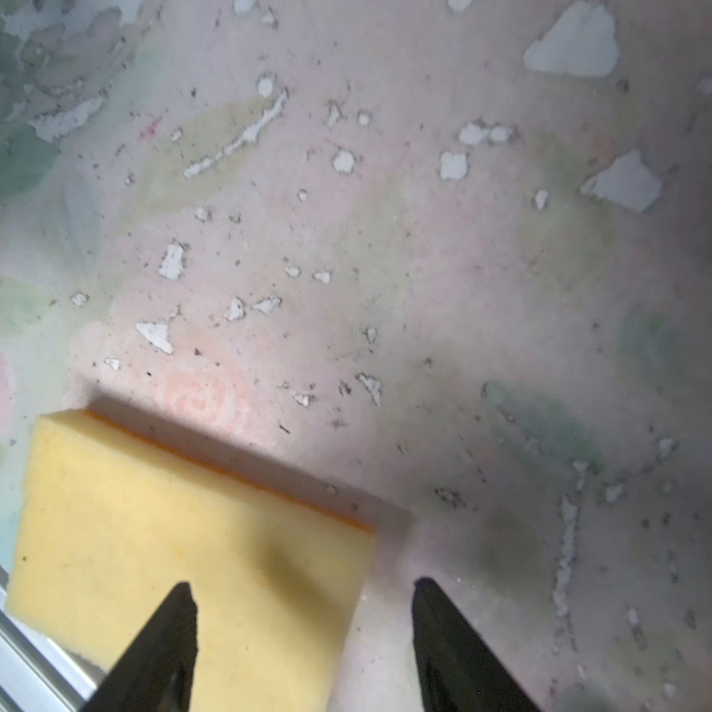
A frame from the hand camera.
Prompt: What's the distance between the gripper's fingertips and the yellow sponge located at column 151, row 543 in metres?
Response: approx. 0.06 m

